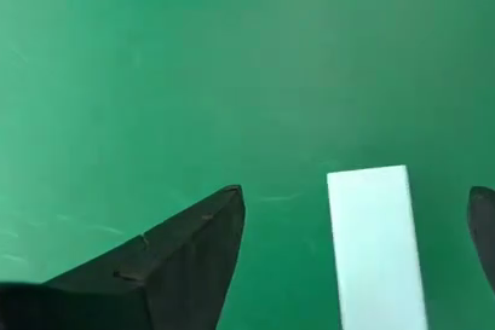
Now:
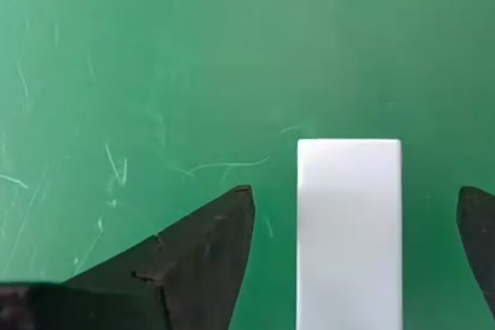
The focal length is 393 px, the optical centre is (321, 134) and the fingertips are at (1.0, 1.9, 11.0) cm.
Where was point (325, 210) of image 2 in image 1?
[354, 227]
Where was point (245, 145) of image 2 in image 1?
[282, 184]
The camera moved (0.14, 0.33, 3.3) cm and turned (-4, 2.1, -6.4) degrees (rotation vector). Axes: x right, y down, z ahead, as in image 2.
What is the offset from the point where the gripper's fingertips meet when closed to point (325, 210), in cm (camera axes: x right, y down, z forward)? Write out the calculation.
Match in image 1: (354, 227)
Lens distortion: small
Corrected for the turn = (354, 227) rotated by (4, -2.1, 6.4) degrees = (330, 201)
Disparity in y = 201 - 210 = -9 px, too small to triangulate
Estimated depth ≈ 9.4 cm
Right of the camera = (x - centre x) × depth / focal length = (325 - 321) × 9.4 / 393 = 0.1 cm
Down from the camera = (y - centre y) × depth / focal length = (210 - 134) × 9.4 / 393 = 1.8 cm
From the fingertips = (right, down, depth) - fingertips = (0.1, 1.8, 9.4) - (1.0, 1.9, 11.0) = (-0.9, -0.1, -1.6) cm
If I closed now, would that point be between the fingertips? yes
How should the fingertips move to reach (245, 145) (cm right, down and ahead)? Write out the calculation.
Match in image 1: (282, 184)
Lens distortion: small
Corrected for the turn = (282, 184) rotated by (4, -2.1, 6.4) degrees = (264, 151)
Disparity in x = 264 - 245 = 19 px
Pixels from centre = 264 - 321 = -57 px
Depth = (focal length × move right - pixels from centre × move ahead) / disparity = (393 × 0.14 - (-57) × 3.3) / 19 = (55.02 - (-188.1)) / 19 = 243.12 / 19 = 12.8 cm
Right of the camera = (x - centre x) × depth / focal length = (245 - 321) × 12.8 / 393 = -2.5 cm
Down from the camera = (y - centre y) × depth / focal length = (145 - 134) × 12.8 / 393 = 0.4 cm
From the fingertips = (right, down, depth) - fingertips = (-2.5, 0.4, 12.8) - (1.0, 1.9, 11.0) = (-3.5, -1.5, 1.8) cm
If I closed now, would that point be between the fingertips? no
